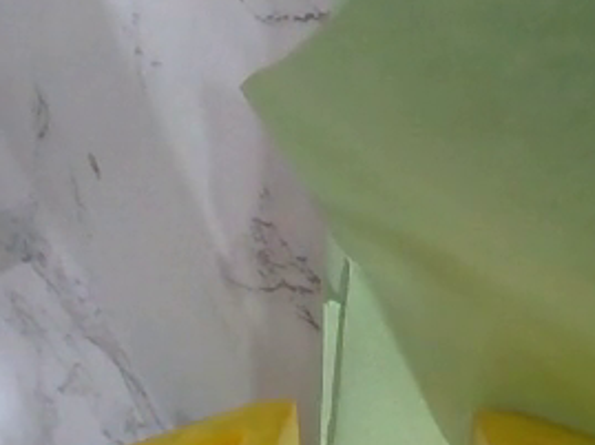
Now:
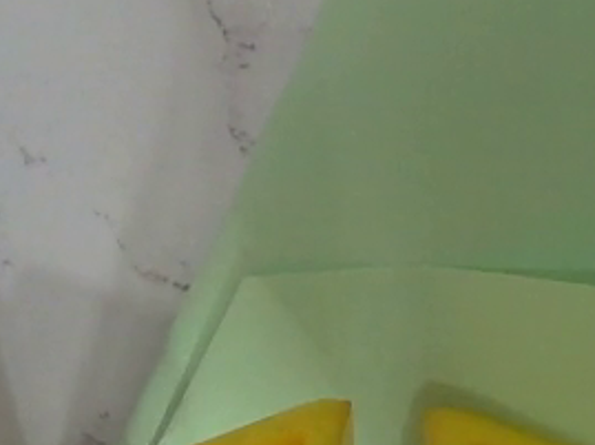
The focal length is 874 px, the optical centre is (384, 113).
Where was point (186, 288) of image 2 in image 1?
[308, 19]
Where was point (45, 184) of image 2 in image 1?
out of view
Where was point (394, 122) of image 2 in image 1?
out of view
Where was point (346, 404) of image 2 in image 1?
moved
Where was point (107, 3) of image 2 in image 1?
out of view
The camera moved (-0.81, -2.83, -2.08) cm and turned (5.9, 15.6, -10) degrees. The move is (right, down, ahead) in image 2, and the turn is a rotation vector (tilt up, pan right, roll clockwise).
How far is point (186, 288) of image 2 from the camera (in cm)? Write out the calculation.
Match in image 1: (308, 19)
Lens distortion: small
Corrected for the turn = (308, 19) rotated by (-5.9, -15.6, 10) degrees = (69, 72)
Disparity in y = 72 − 288 = -216 px
Pixels from centre = 72 − 113 = -41 px
Depth = (focal length × move down − pixels from centre × move ahead) ÷ disparity = (874 × (-2.83) − (-41) × (-2.08)) ÷ (-216) = (-2473.42 − 85.28) ÷ (-216) = -2558.7 ÷ (-216) = 11.8 cm
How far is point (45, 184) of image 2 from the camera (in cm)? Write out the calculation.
Match in image 1: out of view, so can't triangulate
Estimated depth ≈ 13.6 cm
